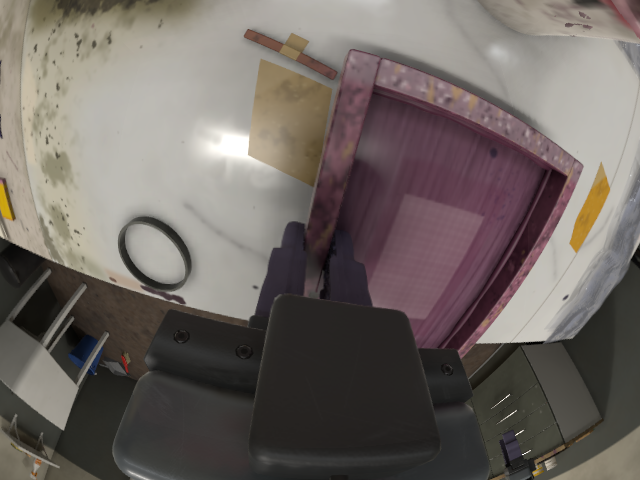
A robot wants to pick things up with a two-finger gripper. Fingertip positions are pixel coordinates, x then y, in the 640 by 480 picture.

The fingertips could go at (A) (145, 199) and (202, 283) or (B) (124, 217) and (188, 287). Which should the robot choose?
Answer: B

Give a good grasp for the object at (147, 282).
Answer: [[119, 220], [190, 286]]

